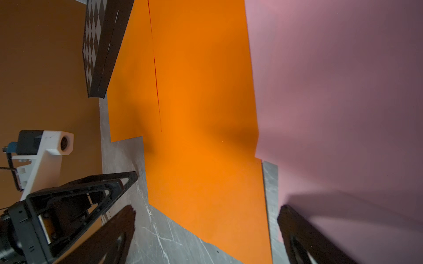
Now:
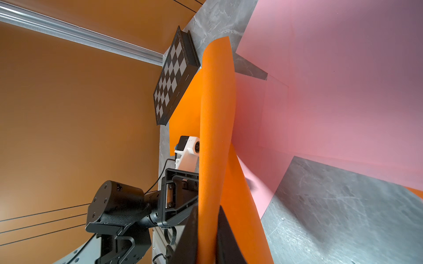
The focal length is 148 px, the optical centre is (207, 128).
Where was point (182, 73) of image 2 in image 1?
[105, 8]
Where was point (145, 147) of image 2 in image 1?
[79, 128]
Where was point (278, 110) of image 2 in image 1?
[274, 71]
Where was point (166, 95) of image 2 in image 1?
[92, 50]
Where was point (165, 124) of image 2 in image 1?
[103, 97]
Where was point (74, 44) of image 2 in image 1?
out of view
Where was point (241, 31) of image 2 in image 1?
out of view
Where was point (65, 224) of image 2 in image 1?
out of view
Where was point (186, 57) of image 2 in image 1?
out of view
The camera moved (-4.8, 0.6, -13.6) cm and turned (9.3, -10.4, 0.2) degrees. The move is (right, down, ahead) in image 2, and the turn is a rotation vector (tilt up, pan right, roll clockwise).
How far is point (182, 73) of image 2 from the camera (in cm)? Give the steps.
In image 1: (105, 8)
Lens distortion: small, but non-square pixels can throw off triangulation
Depth ≈ 44.0 cm
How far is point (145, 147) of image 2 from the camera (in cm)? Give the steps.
In image 1: (79, 128)
Lens distortion: small
With the camera's turn undone = (79, 128) rotated by (-9.3, 10.4, -0.2) degrees = (119, 151)
Disparity in x = 119 − 145 = -26 px
Pixels from centre = 119 − 207 = -88 px
Depth = (focal length × move right − pixels from centre × move ahead) ÷ disparity = (148 × (-4.8) − (-88) × (-13.6)) ÷ (-26) = (-710.4 − 1196.8) ÷ (-26) = -1907.2 ÷ (-26) = 73.4 cm
